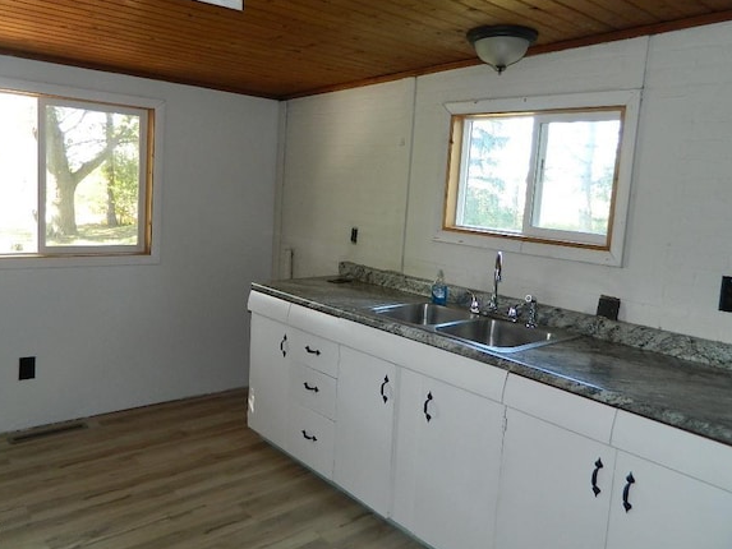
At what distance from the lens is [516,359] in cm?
209

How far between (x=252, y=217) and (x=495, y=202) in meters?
2.00

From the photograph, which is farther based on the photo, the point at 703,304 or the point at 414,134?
the point at 414,134

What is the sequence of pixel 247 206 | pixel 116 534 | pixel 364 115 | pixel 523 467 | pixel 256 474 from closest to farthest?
pixel 523 467 → pixel 116 534 → pixel 256 474 → pixel 364 115 → pixel 247 206

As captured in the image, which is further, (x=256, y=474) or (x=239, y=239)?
(x=239, y=239)

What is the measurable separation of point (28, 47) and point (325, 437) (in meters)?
2.60

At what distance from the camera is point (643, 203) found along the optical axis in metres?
2.39

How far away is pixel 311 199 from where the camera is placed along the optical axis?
4130 millimetres

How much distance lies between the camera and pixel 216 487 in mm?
2945

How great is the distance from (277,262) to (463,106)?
2.02 meters

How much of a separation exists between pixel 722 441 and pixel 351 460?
5.35ft

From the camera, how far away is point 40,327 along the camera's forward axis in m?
3.49

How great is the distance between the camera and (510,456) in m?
2.12

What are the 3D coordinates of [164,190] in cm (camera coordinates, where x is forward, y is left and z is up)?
(385, 134, 55)

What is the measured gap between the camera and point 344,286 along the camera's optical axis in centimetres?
344

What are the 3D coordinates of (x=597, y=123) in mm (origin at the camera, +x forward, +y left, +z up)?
(2606, -1020, 669)

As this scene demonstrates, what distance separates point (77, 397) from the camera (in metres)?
3.67

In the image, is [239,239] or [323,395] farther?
[239,239]

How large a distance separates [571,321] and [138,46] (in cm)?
252

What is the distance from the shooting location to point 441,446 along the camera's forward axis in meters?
2.38

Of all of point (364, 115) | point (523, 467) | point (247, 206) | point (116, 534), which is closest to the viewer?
point (523, 467)

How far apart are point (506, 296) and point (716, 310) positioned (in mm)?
905

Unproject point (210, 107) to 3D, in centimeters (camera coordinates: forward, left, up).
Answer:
(400, 107, 115)
